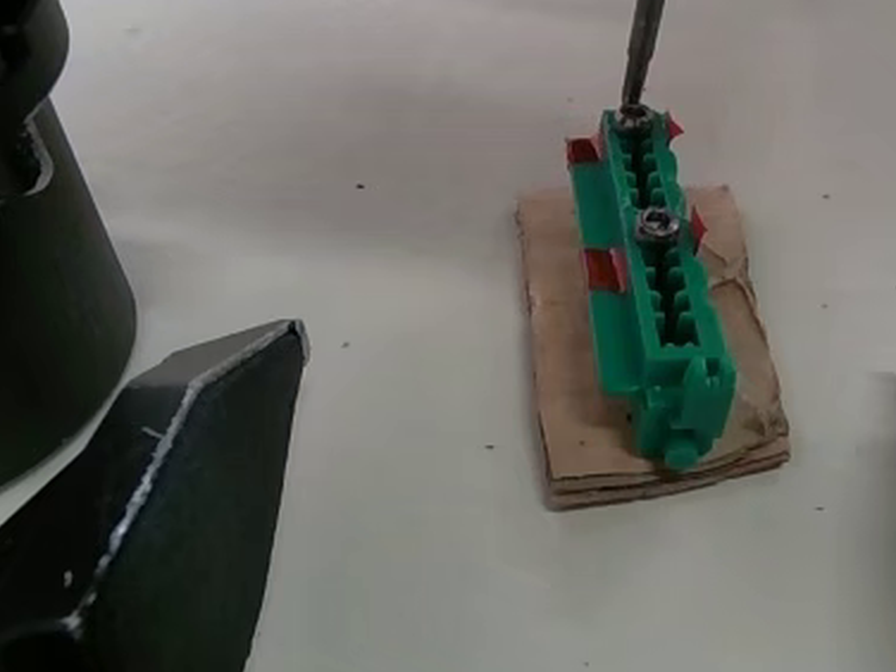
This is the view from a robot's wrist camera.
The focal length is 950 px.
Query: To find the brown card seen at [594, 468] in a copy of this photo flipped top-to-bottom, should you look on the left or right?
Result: Right
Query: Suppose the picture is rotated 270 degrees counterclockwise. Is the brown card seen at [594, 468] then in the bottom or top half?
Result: Bottom
